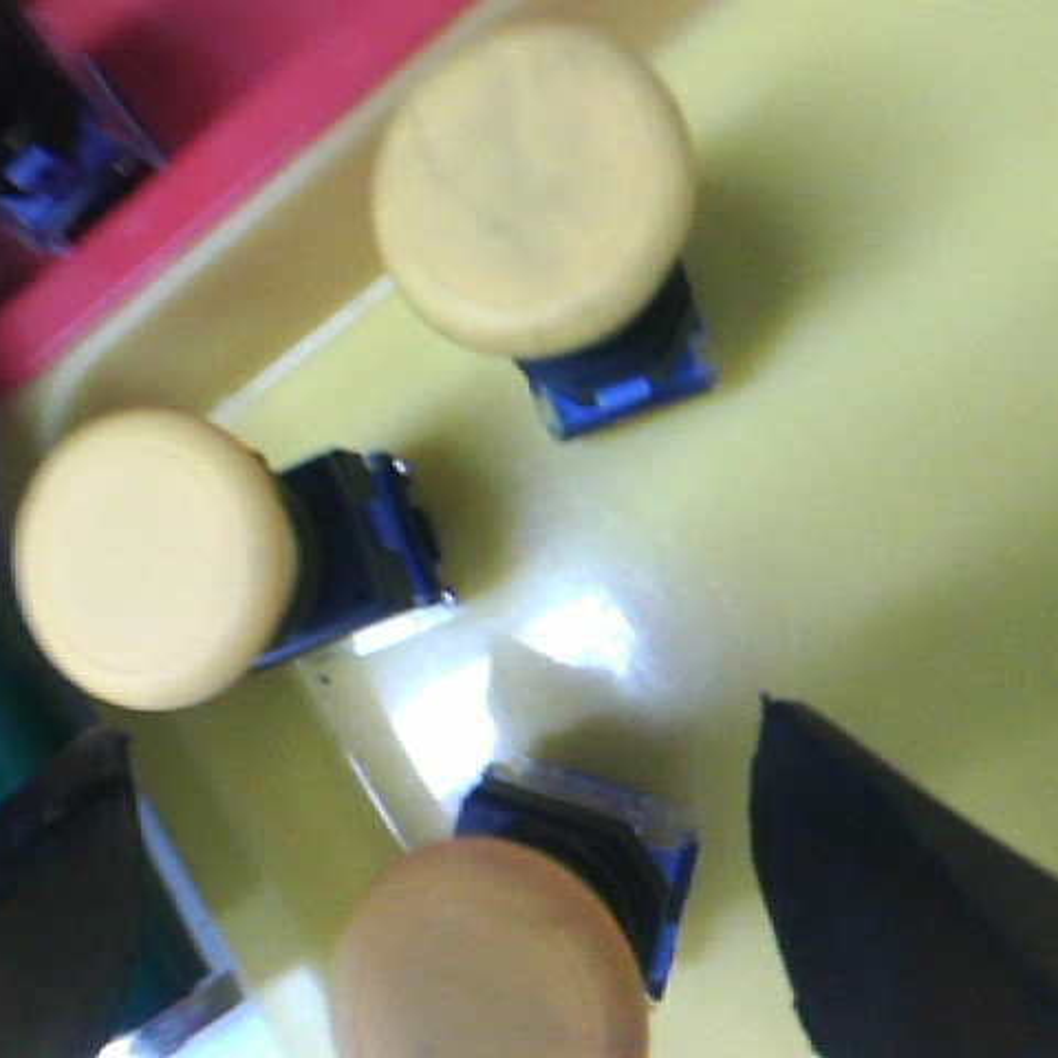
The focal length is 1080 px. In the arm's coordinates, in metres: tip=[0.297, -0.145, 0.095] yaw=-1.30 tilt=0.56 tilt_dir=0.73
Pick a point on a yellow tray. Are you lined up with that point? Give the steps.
Yellow tray: pixel (889, 530)
Where the gripper would land: (588, 739)
Gap right in the picture ~ 0.054 m
Gap up in the picture ~ 0.036 m
Picture right, in the arm's axes = (cos(yaw), sin(yaw)) = (cos(-1.30), sin(-1.30)) = (0.267, -0.964)
Picture up, in the arm's axes = (-sin(yaw), cos(yaw)) = (0.964, 0.267)
Move = gap right * picture right + gap up * picture up = 0.054 * (0.267, -0.964) + 0.036 * (0.964, 0.267) = (0.049, -0.042) m
New position = tip + move = (0.297, -0.145) + (0.049, -0.042) = (0.346, -0.187) m
Distance to move = sqrt(0.049**2 + (-0.042)**2) = 0.065 m
Lined up (within 0.02 m)? 0.065 >= 0.02, so no
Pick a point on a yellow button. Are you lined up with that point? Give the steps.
Yellow button: pixel (155, 534)
Where the gripper would land: (588, 739)
Gap right in the picture ~ -0.041 m
Gap up in the picture ~ 0.032 m
Picture right, in the arm's axes = (cos(yaw), sin(yaw)) = (cos(-1.30), sin(-1.30)) = (0.267, -0.964)
Picture up, in the arm's axes = (-sin(yaw), cos(yaw)) = (0.964, 0.267)
Move = gap right * picture right + gap up * picture up = -0.041 * (0.267, -0.964) + 0.032 * (0.964, 0.267) = (0.020, 0.048) m
New position = tip + move = (0.297, -0.145) + (0.020, 0.048) = (0.317, -0.097) m
Distance to move = sqrt(0.020**2 + 0.048**2) = 0.052 m
Lined up (within 0.02 m)? 0.052 >= 0.02, so no
